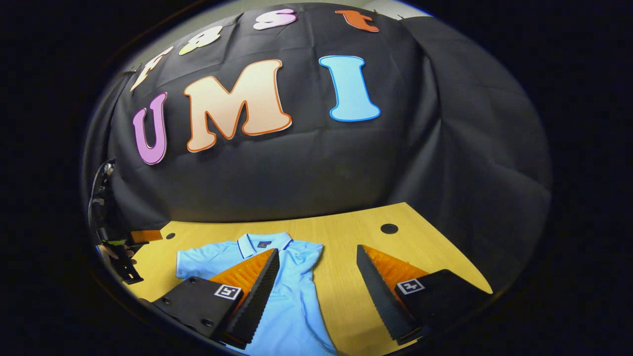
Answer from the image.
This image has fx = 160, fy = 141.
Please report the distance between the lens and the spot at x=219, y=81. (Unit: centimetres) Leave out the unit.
34.3

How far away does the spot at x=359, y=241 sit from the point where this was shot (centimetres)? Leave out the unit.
39.9

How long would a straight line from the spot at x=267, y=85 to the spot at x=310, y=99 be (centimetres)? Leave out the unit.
14.7

